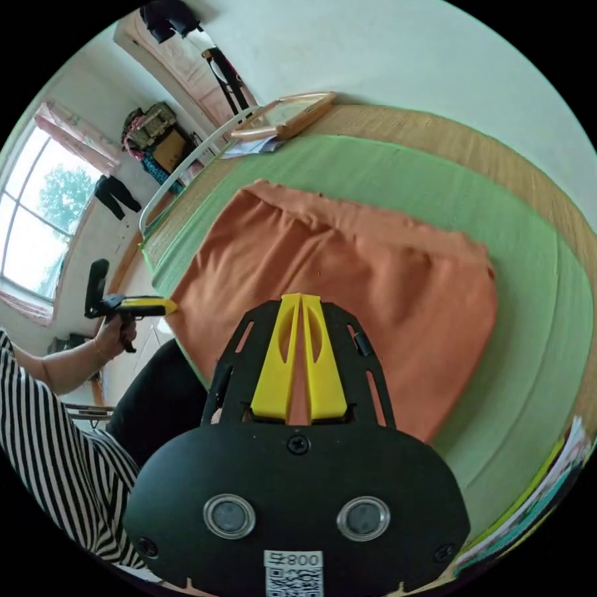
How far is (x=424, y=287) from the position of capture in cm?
23.6

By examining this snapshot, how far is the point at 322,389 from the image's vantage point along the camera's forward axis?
6.6 cm

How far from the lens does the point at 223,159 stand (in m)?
0.683

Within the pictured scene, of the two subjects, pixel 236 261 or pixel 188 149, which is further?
pixel 188 149

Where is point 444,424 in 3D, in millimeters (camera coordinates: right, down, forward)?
(194, 166, 165)

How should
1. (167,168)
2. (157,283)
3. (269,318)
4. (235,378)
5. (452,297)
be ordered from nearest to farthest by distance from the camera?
1. (235,378)
2. (269,318)
3. (452,297)
4. (157,283)
5. (167,168)

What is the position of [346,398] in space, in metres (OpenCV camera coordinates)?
(0.018, 0.037, 0.062)

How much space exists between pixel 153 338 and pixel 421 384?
1.878m

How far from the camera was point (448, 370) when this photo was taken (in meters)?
0.184

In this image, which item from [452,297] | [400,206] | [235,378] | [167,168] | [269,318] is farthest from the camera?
[167,168]

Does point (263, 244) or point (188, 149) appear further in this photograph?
point (188, 149)

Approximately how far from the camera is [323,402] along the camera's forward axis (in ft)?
0.203

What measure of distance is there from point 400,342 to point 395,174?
1.212 ft

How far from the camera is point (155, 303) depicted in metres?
0.331

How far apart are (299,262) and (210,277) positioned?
0.205m

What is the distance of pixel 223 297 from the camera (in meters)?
0.337

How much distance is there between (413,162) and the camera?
1.076 feet

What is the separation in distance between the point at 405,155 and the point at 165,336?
182.3cm

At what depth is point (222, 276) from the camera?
359mm

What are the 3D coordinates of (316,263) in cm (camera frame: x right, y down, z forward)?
(3.0, -5.8, 30.7)

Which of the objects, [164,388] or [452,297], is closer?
[452,297]

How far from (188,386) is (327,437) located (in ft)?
1.495

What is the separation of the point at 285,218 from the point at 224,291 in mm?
198
